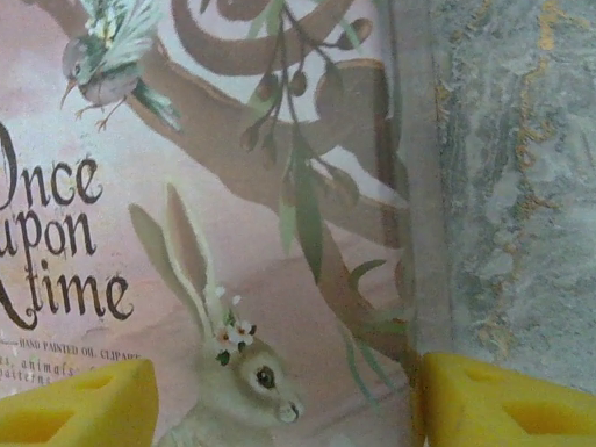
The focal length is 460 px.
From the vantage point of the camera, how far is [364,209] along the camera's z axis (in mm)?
80

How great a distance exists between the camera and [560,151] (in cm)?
13.9

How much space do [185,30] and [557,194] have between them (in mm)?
119

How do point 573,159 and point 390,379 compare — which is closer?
point 390,379

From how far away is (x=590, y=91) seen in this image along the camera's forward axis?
13.3cm

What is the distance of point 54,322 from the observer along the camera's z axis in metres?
0.114

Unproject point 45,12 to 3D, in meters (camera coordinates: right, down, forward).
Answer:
(-0.059, -0.049, 0.101)

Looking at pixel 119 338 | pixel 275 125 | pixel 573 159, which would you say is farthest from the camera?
pixel 573 159

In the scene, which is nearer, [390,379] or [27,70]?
[390,379]

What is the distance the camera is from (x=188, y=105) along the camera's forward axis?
89 millimetres

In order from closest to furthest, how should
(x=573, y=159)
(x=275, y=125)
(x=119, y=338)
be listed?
(x=275, y=125) < (x=119, y=338) < (x=573, y=159)

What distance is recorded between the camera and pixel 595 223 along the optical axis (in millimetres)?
138

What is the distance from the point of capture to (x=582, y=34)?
132 mm

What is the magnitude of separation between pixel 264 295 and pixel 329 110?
3.7 centimetres

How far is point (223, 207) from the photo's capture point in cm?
9.0

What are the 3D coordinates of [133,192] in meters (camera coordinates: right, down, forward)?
(-0.036, -0.007, 0.097)

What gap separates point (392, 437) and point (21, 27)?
0.404ft

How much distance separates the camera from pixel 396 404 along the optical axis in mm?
84

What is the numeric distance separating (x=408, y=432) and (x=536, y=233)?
0.289 ft

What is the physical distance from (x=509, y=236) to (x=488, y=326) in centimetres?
3.2

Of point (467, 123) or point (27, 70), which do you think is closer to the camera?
point (27, 70)

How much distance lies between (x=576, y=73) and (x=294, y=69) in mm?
100

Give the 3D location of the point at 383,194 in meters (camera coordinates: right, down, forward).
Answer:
(0.015, -0.005, 0.079)
